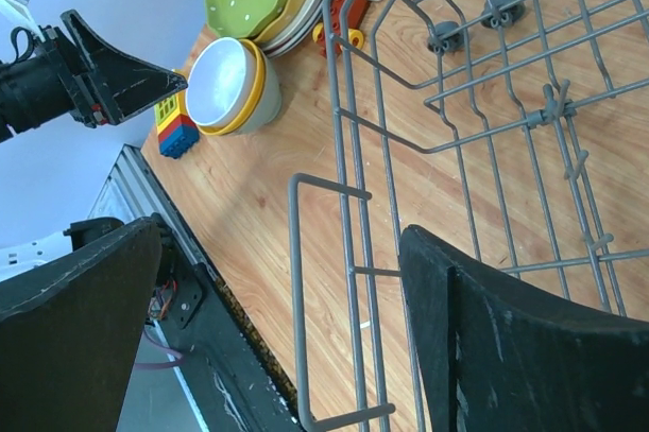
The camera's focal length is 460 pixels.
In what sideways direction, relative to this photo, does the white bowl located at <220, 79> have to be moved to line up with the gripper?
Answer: Right.
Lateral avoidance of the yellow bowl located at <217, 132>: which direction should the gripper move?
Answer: Right.
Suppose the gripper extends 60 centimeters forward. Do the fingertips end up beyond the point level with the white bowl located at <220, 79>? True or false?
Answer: True.
